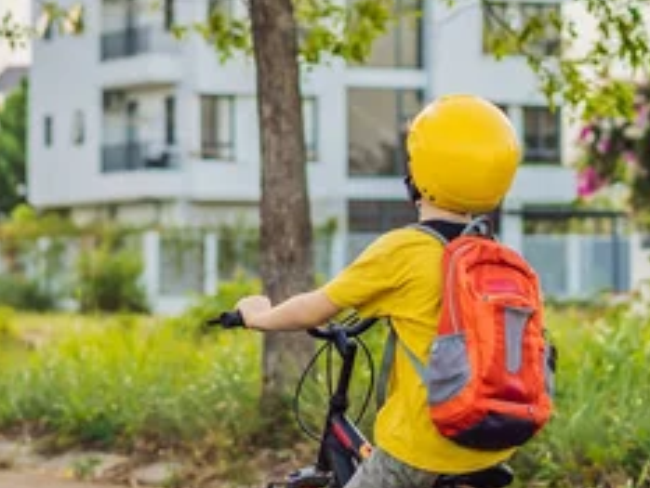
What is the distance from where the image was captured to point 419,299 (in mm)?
4790

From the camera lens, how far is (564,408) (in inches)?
409

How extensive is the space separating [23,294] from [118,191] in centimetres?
1236

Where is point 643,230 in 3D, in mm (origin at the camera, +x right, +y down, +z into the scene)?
(4395, -195, 28431)

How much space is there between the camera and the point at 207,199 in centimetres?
5503

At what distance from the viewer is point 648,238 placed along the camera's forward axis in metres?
27.4

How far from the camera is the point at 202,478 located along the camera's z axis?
11.7 m

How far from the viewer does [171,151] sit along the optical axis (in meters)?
55.1

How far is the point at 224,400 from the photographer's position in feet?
41.4

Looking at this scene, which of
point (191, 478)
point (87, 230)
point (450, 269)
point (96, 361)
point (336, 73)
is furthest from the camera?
point (336, 73)

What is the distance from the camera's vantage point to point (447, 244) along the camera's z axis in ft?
15.7

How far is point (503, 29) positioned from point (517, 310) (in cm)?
1001

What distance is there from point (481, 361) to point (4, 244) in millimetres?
43954

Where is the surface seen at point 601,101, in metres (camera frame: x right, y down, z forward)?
(1.82, -0.94, 13.61)

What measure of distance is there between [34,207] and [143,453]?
50.0 metres

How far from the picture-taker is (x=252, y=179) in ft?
181

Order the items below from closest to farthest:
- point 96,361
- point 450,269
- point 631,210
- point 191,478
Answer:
point 450,269 → point 191,478 → point 96,361 → point 631,210

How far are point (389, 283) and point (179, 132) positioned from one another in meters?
50.7

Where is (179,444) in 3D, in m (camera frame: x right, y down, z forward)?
(-0.87, 1.21, 12.47)

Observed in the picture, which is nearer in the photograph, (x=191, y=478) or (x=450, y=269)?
(x=450, y=269)

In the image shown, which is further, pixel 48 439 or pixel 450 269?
pixel 48 439

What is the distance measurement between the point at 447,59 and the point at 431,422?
51.1m
